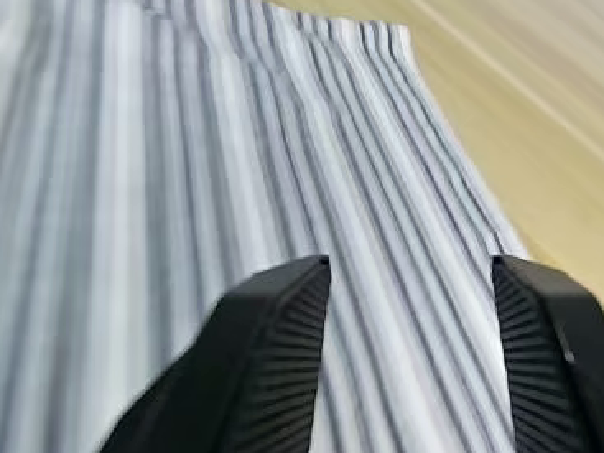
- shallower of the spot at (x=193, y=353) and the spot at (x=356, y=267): The spot at (x=193, y=353)
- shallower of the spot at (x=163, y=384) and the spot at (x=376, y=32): The spot at (x=163, y=384)
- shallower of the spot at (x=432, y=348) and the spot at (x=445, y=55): The spot at (x=432, y=348)
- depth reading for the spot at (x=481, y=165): 0.28m
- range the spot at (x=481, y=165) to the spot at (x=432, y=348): 0.13m
